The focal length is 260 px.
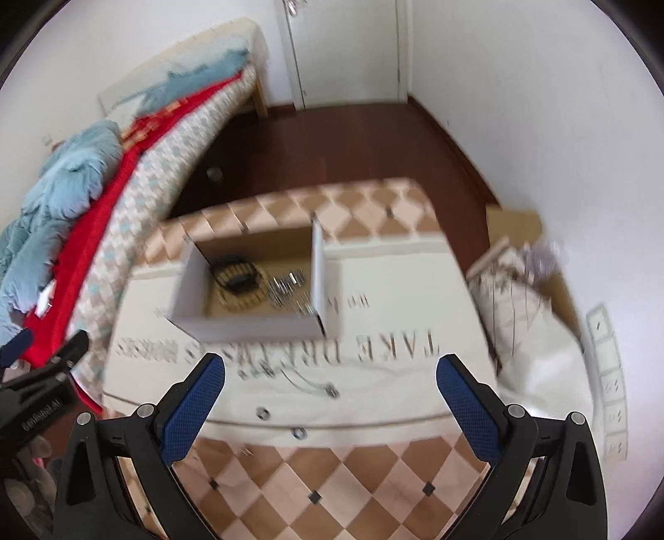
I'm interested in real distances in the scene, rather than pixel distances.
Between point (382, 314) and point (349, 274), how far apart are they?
0.235 ft

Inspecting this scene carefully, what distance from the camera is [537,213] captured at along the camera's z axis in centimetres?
62.3

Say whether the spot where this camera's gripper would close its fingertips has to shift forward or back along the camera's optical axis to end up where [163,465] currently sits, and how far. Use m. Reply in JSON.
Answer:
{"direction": "back", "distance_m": 0.088}

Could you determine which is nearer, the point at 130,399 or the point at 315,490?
the point at 315,490

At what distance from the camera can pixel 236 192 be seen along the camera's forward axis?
1.211 m

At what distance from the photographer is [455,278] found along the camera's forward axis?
1.055 feet

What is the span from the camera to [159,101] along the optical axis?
45.26 inches

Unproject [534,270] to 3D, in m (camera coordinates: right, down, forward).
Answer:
(0.613, -0.035, 0.588)

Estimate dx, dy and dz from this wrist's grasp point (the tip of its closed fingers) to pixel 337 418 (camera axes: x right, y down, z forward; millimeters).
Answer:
(6, 110, 118)

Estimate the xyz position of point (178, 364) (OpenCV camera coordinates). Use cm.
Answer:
(-20.9, 11.3, 29.4)

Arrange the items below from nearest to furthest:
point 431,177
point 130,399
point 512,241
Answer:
point 130,399 < point 512,241 < point 431,177

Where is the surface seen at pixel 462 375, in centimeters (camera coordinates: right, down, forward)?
(5.1, 3.6, 8.4)

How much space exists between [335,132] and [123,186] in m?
1.323

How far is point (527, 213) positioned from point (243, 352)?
868 millimetres

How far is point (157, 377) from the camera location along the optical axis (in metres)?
0.284

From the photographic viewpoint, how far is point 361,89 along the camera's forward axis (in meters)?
1.631

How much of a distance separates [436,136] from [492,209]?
105.1 centimetres

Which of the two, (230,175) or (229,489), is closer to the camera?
(229,489)

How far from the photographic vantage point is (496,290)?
21.88 inches

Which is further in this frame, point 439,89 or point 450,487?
point 439,89

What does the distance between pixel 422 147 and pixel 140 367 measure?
1589mm

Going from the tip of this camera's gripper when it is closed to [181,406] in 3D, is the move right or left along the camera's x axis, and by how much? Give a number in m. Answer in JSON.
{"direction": "left", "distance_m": 0.051}

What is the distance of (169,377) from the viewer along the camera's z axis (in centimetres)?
28.4

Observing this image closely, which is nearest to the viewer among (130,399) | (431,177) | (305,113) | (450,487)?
(450,487)

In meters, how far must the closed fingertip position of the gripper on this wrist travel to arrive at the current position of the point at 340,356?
0.163

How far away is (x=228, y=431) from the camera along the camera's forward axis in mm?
245

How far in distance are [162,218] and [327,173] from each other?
849mm
